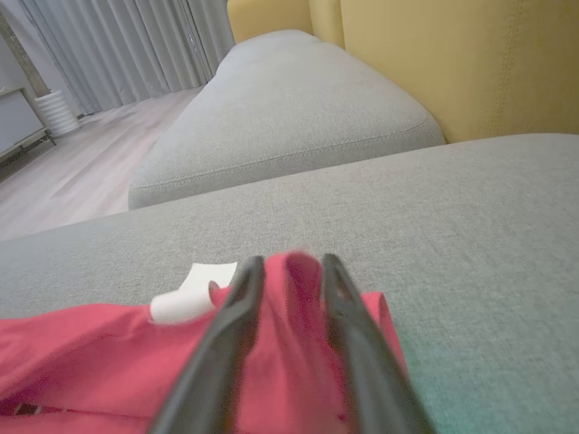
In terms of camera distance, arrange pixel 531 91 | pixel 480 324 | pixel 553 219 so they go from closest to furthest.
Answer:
1. pixel 480 324
2. pixel 553 219
3. pixel 531 91

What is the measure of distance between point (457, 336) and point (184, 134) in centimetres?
58.4

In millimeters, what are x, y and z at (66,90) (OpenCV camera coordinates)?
(-2402, -1363, 3251)

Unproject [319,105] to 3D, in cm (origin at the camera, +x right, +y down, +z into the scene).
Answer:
(5.3, -19.6, 54.4)

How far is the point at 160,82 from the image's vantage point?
331.3cm

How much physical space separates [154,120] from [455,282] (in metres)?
2.666

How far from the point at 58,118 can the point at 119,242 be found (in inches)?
127.48

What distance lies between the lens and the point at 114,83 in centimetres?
329.8

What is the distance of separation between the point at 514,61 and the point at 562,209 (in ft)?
0.935

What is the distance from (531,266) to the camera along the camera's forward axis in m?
0.158

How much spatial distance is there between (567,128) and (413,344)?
0.450m

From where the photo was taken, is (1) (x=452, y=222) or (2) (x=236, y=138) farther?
(2) (x=236, y=138)

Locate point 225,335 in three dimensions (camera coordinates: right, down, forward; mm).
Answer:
(-15, 29, 70)

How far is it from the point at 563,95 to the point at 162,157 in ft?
1.968

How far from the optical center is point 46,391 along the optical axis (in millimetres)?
140

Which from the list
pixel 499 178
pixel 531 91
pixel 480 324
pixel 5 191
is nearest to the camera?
pixel 480 324

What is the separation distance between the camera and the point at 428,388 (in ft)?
0.386

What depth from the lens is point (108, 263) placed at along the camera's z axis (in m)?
0.239

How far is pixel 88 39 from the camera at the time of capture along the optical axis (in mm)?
3067

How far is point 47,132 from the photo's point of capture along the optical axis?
2.521m

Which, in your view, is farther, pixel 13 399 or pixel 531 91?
pixel 531 91

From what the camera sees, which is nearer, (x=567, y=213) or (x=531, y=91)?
(x=567, y=213)

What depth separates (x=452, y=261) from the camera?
0.171 metres
